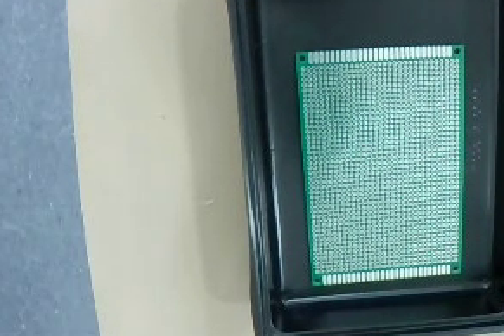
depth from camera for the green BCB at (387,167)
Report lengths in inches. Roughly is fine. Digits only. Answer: 12
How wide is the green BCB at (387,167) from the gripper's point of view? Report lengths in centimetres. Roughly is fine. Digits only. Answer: 8
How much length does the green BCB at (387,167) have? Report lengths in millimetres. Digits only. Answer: 118
